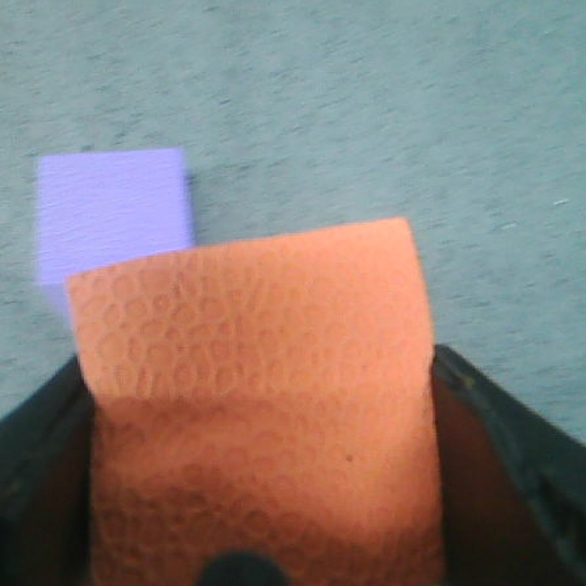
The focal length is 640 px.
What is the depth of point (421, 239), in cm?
33.1
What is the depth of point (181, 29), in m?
0.38
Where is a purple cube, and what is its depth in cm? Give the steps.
Location: (112, 206)
Edges: (38, 240), (192, 231)
Span in pixels = sqrt((192 - 38)^2 + (240 - 231)^2) = 154 px
Real span: about 6.1 cm
Distance = focal length * real span / span in pixels = 640 * 6.1 / 154 = 25.4 cm
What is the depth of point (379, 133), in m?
0.36
